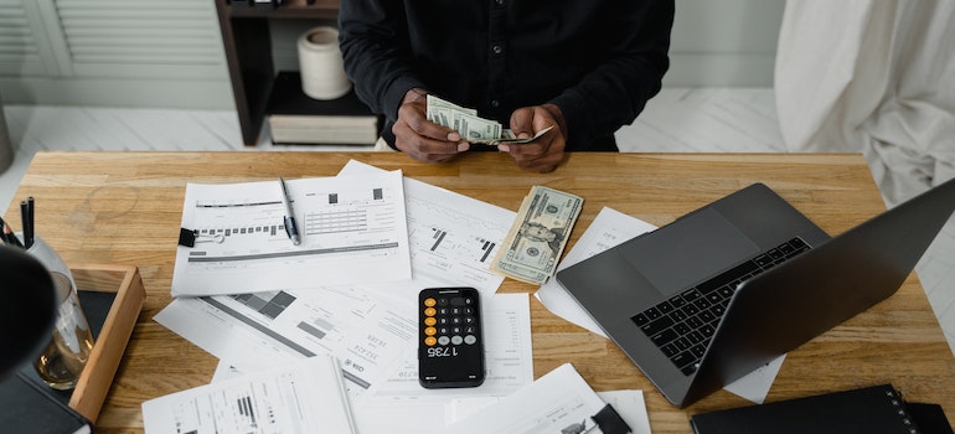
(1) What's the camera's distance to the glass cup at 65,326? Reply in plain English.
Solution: From the lens, the glass cup at 65,326 is about 4.5 feet away.
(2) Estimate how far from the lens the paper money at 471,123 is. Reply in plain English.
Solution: From the lens, the paper money at 471,123 is about 5.3 feet away.
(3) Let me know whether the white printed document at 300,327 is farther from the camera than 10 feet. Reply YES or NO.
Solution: NO
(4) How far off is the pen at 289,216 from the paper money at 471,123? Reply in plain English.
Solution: The distance from the paper money at 471,123 to the pen at 289,216 is 0.8 feet.
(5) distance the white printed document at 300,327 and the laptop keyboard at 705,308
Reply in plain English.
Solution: Measured point to point, the white printed document at 300,327 and the laptop keyboard at 705,308 are 1.5 feet apart.
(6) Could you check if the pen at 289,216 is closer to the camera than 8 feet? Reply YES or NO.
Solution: YES
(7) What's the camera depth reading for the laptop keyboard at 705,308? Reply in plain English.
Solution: Along the camera's viewing axis, the laptop keyboard at 705,308 is 4.9 feet out.
